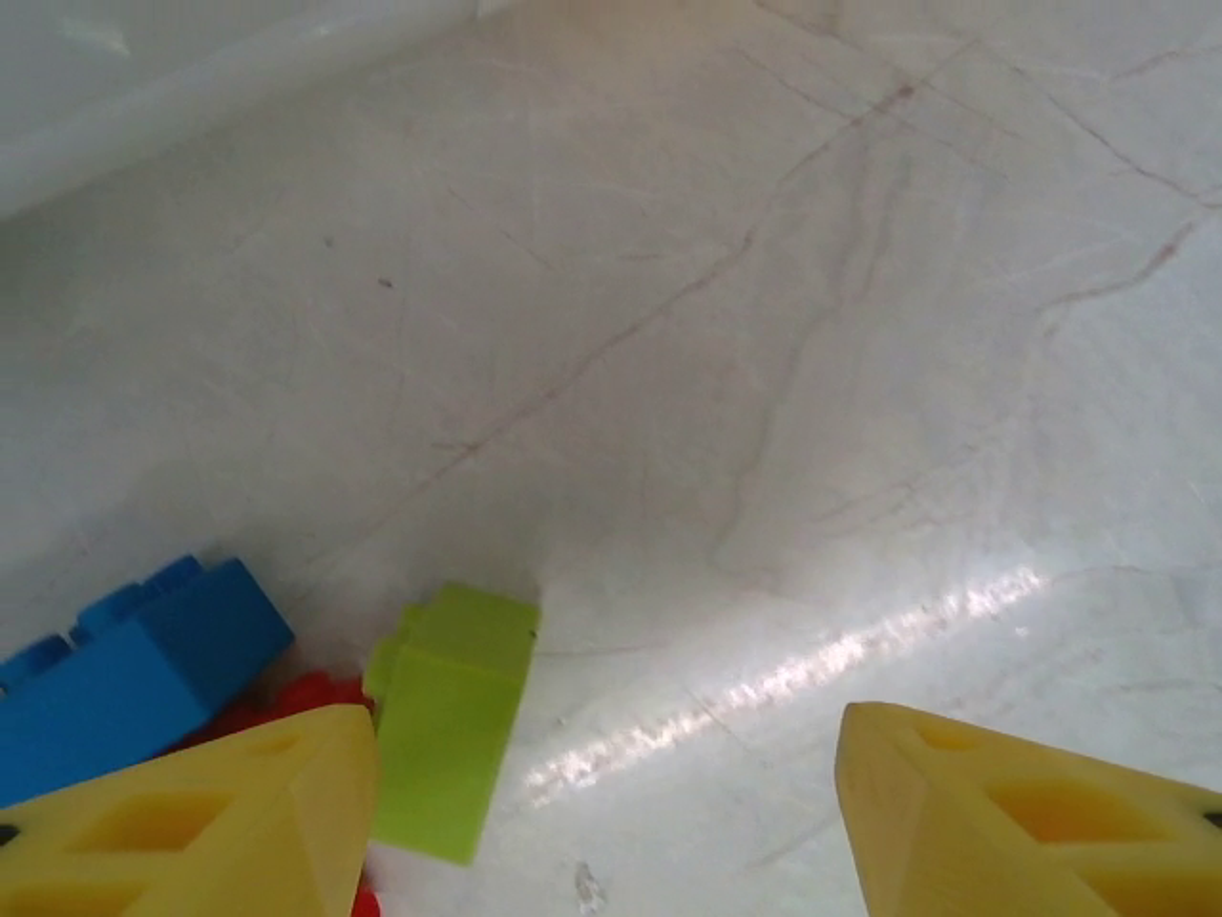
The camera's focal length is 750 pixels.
Q: In a mirror-image copy of this picture, where would the blue brick at (126, 669) be relative to the lime brick at (447, 736): right or left?
A: right
Q: Suppose the camera were aimed squarely at the lime brick at (447, 736). Which way, right or left, should it pan to center the blue brick at (126, 669)?
A: left
